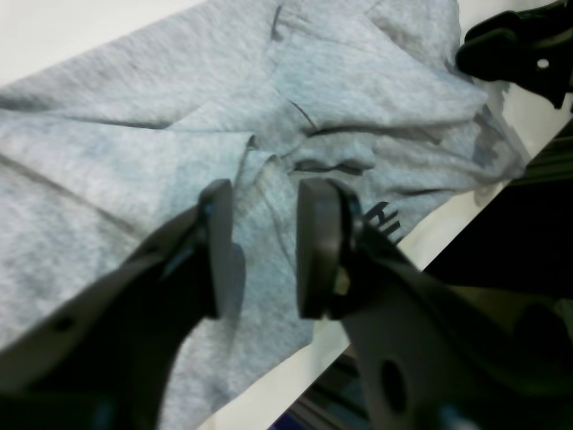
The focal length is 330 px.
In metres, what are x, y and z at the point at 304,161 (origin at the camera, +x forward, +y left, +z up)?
(0.228, -0.013, 0.037)

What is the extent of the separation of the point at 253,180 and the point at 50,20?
0.13m

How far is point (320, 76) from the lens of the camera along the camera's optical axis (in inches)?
9.16

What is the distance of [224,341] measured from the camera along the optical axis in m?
0.20

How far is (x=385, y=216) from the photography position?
270mm

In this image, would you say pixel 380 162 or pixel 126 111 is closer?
pixel 126 111

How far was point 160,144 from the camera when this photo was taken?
18.2 centimetres

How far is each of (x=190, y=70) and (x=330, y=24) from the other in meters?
0.11

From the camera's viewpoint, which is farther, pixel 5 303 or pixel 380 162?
pixel 380 162

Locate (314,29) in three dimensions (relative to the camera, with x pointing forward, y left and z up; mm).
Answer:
(236, -20, 134)

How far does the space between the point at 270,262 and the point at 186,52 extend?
140 mm

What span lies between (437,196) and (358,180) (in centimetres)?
9.4

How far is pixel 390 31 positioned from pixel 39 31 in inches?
9.61

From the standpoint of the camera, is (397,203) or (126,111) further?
(397,203)

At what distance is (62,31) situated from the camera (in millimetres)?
163

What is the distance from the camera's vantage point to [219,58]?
207 mm

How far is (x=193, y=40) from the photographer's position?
0.651 ft

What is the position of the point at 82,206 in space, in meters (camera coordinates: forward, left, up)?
(0.166, 0.106, 0.004)

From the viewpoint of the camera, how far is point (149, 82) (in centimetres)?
18.7

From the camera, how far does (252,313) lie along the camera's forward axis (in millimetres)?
206

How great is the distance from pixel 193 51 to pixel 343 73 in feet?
0.35
